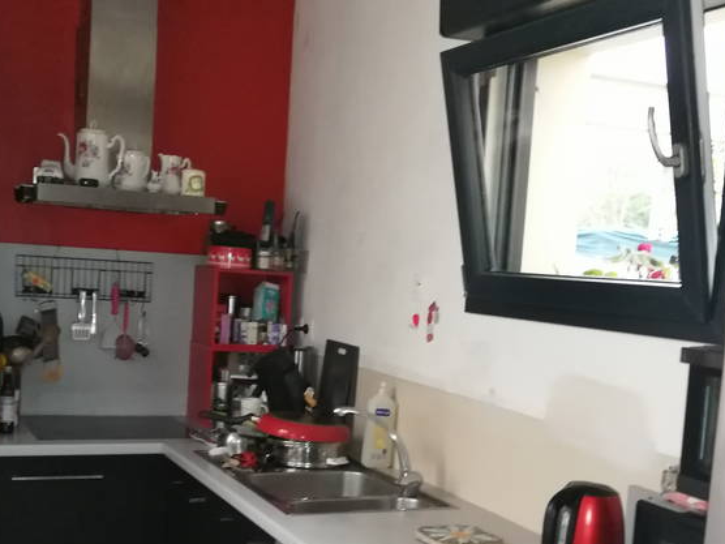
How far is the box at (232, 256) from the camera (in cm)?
405.1
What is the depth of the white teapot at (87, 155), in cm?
361.2
